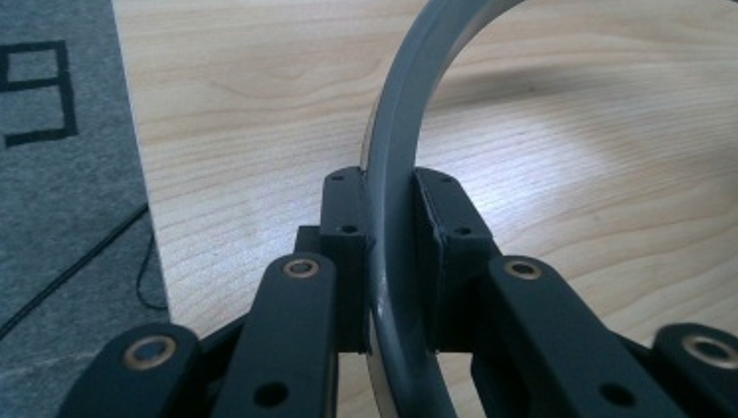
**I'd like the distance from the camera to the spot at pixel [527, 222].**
I'd estimate 18.9 cm.

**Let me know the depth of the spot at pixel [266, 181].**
Maybe 16.9 cm.

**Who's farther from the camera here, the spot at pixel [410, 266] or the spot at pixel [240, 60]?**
The spot at pixel [240, 60] lies farther out.

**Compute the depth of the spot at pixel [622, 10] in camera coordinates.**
24.8 cm.

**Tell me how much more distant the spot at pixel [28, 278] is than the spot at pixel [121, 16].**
49.8 cm more distance.

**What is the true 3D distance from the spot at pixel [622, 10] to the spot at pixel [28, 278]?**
85.1 cm or so.

